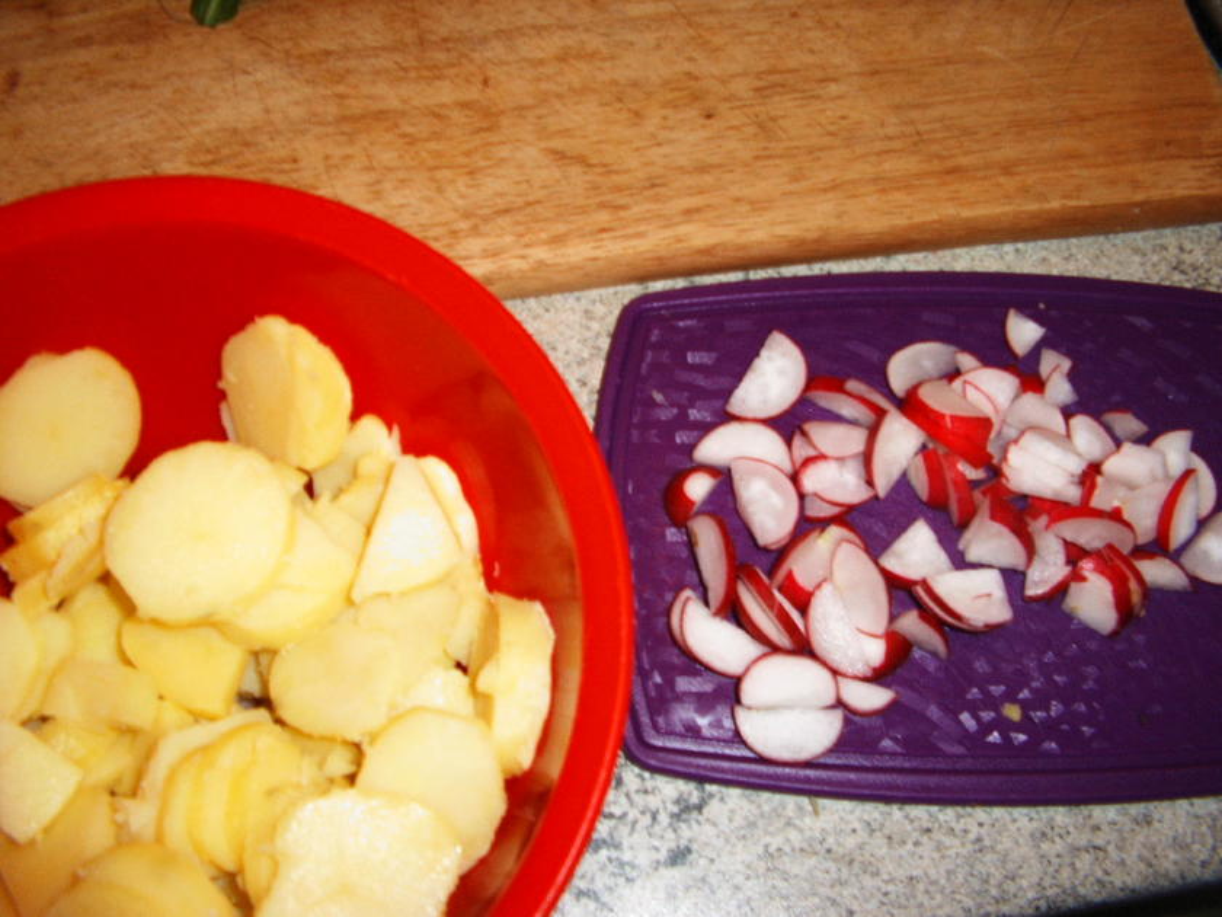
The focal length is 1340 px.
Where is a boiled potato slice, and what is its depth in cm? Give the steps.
Location: (198, 532)
Edges: (127, 593), (274, 467)
Apparent size = √((274 - 127)² + (593 - 467)²) = 194 px
Real size ≈ 4.6 cm
Depth = focal length × real size / apparent size = 1340 × 4.6 / 194 = 31.8 cm
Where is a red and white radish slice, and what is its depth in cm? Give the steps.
Location: (789, 731)
Edges: (735, 727), (840, 732)
Apparent size = √((840 - 735)² + (732 - 727)²) = 105 px
Real size ≈ 3.0 cm
Depth = focal length × real size / apparent size = 1340 × 3.0 / 105 = 38.3 cm
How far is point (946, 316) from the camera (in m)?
0.45
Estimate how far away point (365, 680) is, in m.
0.32
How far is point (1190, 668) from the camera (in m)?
0.42
